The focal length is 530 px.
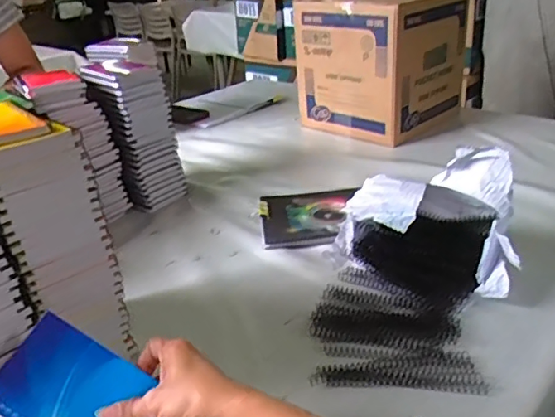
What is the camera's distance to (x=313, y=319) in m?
0.624

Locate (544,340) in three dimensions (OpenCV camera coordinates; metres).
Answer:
(0.286, 0.141, 0.562)

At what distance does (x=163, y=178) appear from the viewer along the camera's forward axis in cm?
93.9

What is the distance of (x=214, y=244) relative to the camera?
2.652 ft

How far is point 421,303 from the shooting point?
24.57 inches

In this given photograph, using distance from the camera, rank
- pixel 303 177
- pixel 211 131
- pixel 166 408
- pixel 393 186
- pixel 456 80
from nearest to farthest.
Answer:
1. pixel 166 408
2. pixel 393 186
3. pixel 303 177
4. pixel 456 80
5. pixel 211 131

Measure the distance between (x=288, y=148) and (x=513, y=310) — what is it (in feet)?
2.079

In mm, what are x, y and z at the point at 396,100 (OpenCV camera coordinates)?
(232, -210, 1037)

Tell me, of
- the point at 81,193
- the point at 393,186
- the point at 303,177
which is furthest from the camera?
the point at 303,177

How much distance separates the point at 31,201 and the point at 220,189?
0.525 meters

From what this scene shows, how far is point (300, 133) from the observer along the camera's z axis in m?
1.204

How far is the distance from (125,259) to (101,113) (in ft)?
0.788

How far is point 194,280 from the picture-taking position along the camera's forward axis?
29.05 inches

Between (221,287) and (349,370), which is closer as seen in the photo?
(349,370)

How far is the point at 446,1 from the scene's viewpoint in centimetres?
111.4

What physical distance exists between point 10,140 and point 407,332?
17.26 inches

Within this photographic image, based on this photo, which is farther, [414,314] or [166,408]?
[414,314]

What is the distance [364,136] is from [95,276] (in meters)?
0.715

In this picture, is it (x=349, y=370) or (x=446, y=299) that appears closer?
(x=349, y=370)

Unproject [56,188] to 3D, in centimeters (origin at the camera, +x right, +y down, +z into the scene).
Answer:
(-20.1, -1.8, 49.3)

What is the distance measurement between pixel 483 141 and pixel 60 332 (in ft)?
3.099

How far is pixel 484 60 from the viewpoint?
5.306ft

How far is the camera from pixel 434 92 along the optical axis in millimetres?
1155
